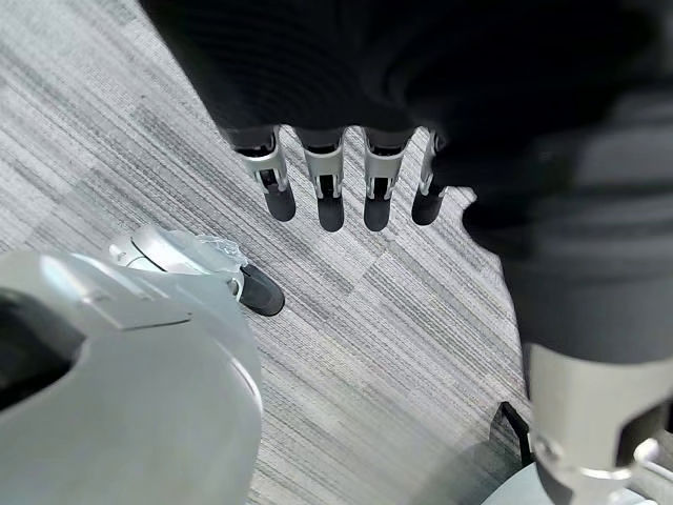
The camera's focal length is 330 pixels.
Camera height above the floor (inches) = 23.0
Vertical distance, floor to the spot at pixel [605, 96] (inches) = 21.5
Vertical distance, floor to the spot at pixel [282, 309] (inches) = 0.0
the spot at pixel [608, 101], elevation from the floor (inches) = 21.5
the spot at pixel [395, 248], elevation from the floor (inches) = 0.0
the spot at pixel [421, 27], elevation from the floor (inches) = 21.1
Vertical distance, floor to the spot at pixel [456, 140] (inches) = 20.8
